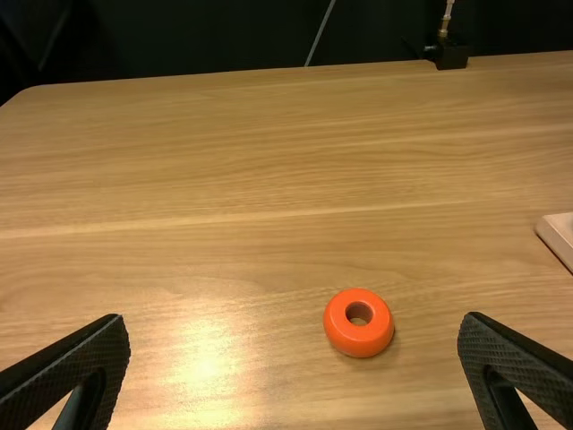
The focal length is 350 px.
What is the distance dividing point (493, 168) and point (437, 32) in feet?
1.111

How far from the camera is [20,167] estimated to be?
0.389m

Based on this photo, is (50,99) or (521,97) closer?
(521,97)

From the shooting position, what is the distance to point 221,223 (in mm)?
309

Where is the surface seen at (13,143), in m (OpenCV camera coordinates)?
(-0.343, -0.086, 0.431)

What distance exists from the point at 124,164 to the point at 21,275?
0.154 m

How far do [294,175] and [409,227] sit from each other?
0.410ft

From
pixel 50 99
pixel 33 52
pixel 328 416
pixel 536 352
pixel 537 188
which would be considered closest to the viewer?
pixel 536 352

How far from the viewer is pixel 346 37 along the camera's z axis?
628mm

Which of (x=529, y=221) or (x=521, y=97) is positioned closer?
(x=529, y=221)

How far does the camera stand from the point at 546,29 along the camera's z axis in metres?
0.656

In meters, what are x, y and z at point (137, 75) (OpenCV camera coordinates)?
(-0.277, -0.251, 0.633)

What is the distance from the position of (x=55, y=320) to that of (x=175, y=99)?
13.82 inches

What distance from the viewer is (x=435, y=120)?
0.426m

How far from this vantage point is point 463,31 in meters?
0.656

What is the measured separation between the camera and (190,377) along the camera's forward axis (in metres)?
0.210

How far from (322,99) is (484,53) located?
1.398 feet

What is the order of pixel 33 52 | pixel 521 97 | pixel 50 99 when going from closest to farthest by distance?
pixel 521 97
pixel 50 99
pixel 33 52

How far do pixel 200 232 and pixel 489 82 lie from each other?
18.17 inches

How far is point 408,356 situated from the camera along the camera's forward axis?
21.3 centimetres

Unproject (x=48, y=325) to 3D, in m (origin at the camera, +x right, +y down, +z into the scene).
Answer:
(-0.167, 0.078, 0.240)

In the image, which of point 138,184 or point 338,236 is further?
point 138,184

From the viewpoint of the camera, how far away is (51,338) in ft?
0.764
